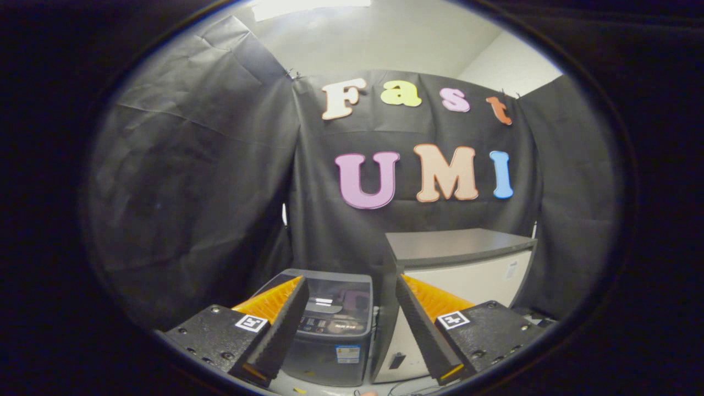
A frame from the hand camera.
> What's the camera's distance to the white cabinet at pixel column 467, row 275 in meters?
0.268 m
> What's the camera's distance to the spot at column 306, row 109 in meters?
0.840 m
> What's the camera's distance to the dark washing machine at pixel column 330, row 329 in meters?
0.351 m
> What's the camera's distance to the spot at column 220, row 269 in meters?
0.381 m
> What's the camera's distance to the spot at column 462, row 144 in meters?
0.723 m
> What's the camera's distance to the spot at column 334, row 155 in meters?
0.811 m
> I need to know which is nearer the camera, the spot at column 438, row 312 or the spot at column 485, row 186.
the spot at column 438, row 312
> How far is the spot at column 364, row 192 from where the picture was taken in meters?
0.786 m
